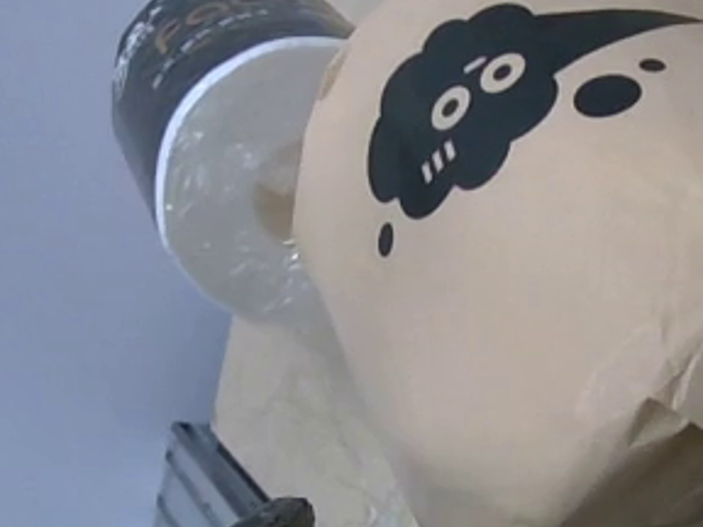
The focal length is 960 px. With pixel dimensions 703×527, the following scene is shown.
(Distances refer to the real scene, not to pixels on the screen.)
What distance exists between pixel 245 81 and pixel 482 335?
0.19 metres

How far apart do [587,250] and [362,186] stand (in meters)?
0.06

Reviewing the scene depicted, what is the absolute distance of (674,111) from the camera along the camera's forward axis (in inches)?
5.15

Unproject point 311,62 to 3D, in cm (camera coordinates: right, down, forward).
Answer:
(-1.1, -6.0, 31.1)

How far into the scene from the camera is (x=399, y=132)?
167mm

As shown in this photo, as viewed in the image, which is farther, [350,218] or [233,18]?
[233,18]

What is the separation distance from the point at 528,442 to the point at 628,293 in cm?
2.4

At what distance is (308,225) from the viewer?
191 mm

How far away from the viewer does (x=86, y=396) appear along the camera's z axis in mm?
561

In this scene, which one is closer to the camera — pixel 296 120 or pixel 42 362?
pixel 296 120

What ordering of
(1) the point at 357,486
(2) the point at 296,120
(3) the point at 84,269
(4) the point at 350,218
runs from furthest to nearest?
(3) the point at 84,269
(1) the point at 357,486
(2) the point at 296,120
(4) the point at 350,218

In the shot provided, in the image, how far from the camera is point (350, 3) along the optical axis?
18.20 inches

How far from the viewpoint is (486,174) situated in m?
0.14

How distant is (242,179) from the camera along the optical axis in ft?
1.04

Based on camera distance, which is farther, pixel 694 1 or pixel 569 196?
pixel 694 1

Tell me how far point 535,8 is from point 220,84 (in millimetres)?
159

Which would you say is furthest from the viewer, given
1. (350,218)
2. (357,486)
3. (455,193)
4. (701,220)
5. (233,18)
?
(357,486)

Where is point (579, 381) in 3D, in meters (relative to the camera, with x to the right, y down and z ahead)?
(0.029, 0.015, 0.119)

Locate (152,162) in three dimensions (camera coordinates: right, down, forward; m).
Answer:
(-0.060, -0.030, 0.323)

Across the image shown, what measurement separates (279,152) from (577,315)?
0.21 m

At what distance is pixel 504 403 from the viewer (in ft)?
0.42

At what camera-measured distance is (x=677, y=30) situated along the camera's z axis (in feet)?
0.48

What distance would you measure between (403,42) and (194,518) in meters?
0.41
